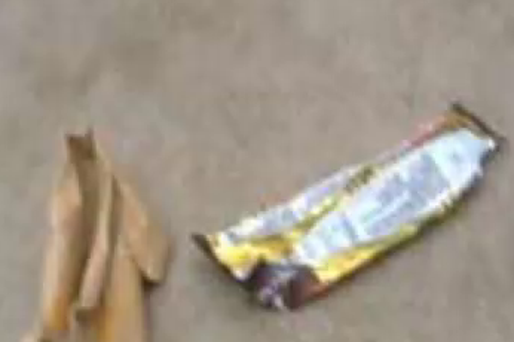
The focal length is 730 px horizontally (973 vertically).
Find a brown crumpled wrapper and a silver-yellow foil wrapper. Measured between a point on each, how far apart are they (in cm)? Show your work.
Brown crumpled wrapper: pixel (97, 305), depth: about 42.7 cm
Silver-yellow foil wrapper: pixel (354, 210), depth: about 47.3 cm
Gap across the image: about 16.7 cm
Depth gap = 47.3 - 42.7 = 4.6 cm
Straight-line distance = sqrt(gap across the image^2 + depth gap^2) = sqrt(16.7^2 + 4.6^2) = 17.3 cm
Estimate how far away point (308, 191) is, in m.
0.499
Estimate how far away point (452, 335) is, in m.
0.403
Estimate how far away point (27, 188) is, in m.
0.606
